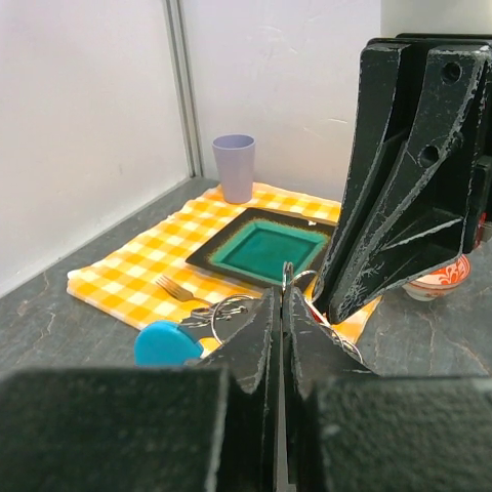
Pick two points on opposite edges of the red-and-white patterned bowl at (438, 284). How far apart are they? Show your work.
Physical size ≈ 9.2 cm
Opposite edges: (412, 296), (470, 267)
Apparent size = √((470 − 412)² + (296 − 267)²) = 65 px
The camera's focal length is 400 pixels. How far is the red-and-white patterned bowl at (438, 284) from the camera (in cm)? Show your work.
Depth = focal length × physical size / apparent size = 400 × 9.2 / 65 = 56.6 cm
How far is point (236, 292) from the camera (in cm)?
61.7
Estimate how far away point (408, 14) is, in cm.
16.9
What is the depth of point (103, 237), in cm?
75.8
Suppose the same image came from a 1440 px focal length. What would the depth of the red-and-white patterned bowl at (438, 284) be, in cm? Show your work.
Depth = focal length × physical size / apparent size = 1440 × 9.2 / 65 = 203.8 cm
